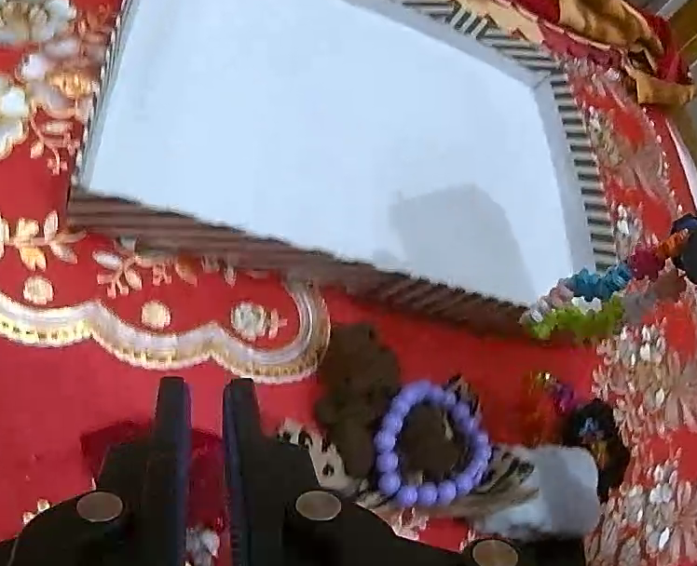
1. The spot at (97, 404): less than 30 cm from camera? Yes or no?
yes
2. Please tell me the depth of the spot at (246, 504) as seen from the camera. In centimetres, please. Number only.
8
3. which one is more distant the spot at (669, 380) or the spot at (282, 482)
spot at (669, 380)
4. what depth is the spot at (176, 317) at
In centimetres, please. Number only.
24
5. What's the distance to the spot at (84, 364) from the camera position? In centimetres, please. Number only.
22
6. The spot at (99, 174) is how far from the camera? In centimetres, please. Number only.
24
